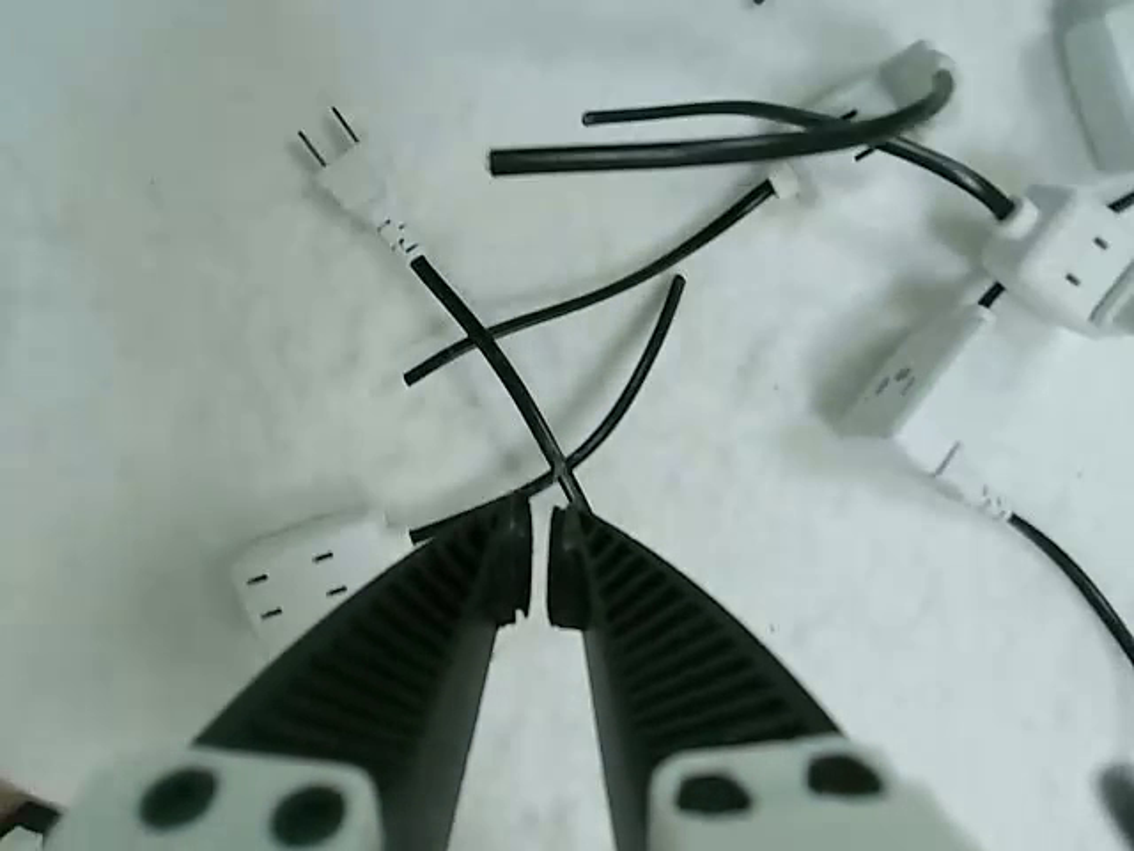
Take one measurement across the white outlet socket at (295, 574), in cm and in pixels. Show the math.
Real size ≈ 5.3 cm
Endpoints: (246, 613), (375, 512)
Size in the image = sqrt((375 - 246)^2 + (613 - 512)^2) = 164 px
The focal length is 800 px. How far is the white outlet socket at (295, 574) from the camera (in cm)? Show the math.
Distance from the camera = focal length * real size / size in the image = 800 * 5.3 / 164 = 25.9 cm
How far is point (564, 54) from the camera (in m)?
0.258
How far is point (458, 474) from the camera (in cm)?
27.0
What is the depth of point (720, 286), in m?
0.263
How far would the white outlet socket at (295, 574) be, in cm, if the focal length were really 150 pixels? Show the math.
Distance from the camera = focal length * real size / size in the image = 150 * 5.3 / 164 = 4.8 cm
